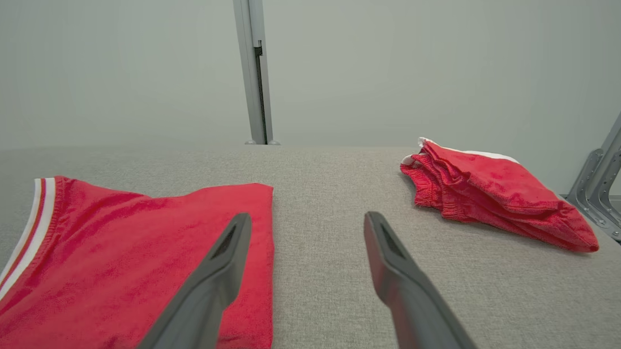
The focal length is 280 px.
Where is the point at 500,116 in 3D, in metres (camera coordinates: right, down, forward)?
(0.511, -0.156, 0.765)

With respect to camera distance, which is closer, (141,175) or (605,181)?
(141,175)

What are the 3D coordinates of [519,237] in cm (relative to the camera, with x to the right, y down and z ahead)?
(20.6, 6.2, 27.9)

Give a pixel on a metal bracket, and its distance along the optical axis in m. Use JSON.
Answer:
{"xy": [603, 184], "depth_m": 0.825}

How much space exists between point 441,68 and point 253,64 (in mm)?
476

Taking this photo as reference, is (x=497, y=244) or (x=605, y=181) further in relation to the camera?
(x=605, y=181)

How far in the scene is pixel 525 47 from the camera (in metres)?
0.677

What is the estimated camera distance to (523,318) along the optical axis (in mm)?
205

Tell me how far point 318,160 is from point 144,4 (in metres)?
0.618

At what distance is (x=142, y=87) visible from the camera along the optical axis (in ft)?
2.501

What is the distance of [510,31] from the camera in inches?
26.00

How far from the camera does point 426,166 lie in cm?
32.4

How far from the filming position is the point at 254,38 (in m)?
0.695

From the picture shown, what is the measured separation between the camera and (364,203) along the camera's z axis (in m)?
0.319

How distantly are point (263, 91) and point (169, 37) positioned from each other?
0.269 m

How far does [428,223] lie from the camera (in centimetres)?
29.3

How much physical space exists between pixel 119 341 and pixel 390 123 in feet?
2.465
